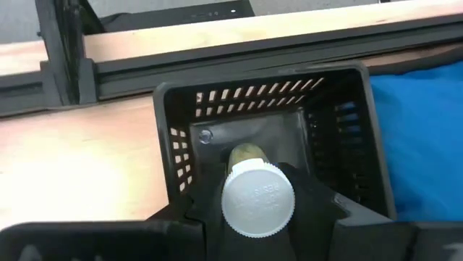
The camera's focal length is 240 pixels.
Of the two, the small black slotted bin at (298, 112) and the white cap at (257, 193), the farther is the small black slotted bin.
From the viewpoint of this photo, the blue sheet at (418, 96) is 127 millimetres away.
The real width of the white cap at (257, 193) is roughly 26 millimetres.
